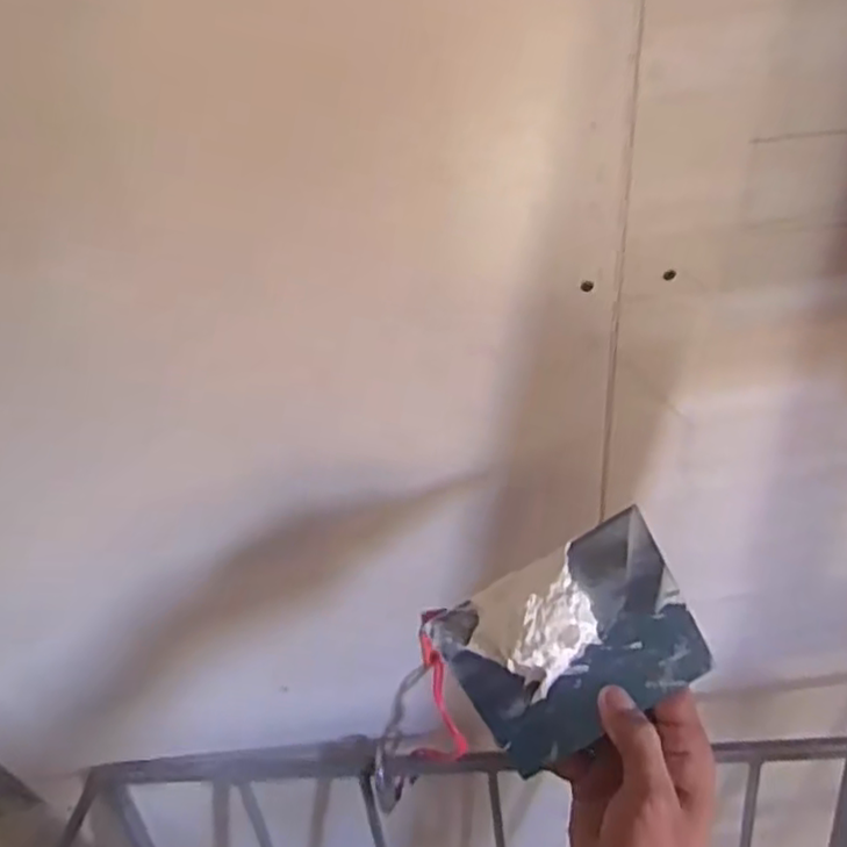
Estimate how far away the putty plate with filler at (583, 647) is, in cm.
42.0
